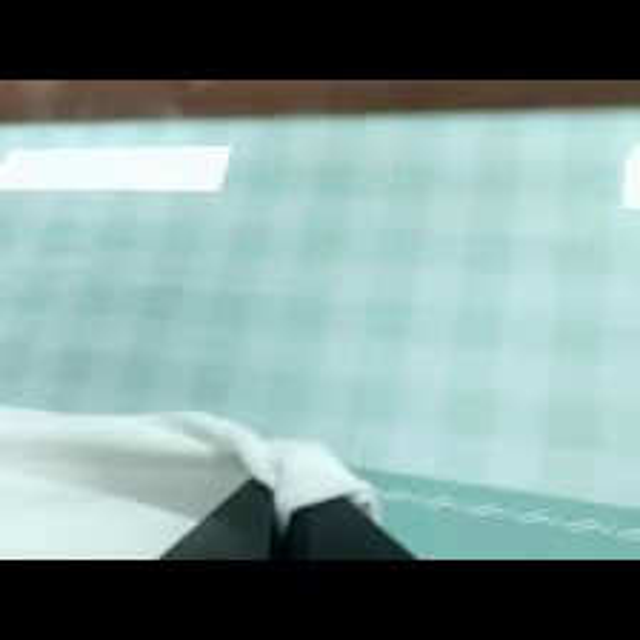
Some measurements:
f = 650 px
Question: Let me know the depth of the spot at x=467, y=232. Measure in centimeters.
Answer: 59.0

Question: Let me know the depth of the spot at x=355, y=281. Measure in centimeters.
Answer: 60.5

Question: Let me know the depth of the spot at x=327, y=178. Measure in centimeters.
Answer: 65.2

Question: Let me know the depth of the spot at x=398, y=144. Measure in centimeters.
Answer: 64.0

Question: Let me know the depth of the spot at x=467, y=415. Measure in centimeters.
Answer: 52.8

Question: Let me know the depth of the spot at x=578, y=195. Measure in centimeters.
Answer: 56.8

